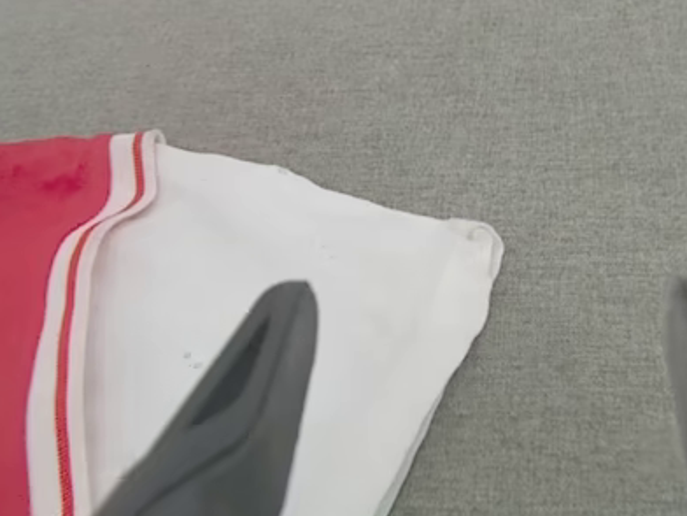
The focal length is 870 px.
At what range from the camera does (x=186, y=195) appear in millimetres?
284

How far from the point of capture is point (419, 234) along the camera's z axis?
25.9cm

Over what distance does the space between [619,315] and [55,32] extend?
27.5 centimetres

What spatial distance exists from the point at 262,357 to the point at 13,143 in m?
0.268

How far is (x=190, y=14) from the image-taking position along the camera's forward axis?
1.218 ft

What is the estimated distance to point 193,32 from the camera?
0.360m

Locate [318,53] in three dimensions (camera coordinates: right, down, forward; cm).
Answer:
(-1.0, -7.8, 33.3)

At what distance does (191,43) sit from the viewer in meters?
0.356

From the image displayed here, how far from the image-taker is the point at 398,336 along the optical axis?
24.2 cm

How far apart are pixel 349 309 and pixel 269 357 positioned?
0.149m

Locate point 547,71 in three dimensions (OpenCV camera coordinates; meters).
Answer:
(0.071, -0.065, 0.298)

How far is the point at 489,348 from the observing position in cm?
23.7

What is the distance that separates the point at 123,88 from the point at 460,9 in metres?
0.133

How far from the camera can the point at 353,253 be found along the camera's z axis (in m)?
0.259

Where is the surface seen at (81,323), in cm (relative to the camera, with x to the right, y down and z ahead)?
(-7.2, 1.8, 25.9)

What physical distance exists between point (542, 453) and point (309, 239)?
3.67 inches

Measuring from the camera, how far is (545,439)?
0.719 ft

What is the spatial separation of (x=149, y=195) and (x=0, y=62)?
138 millimetres
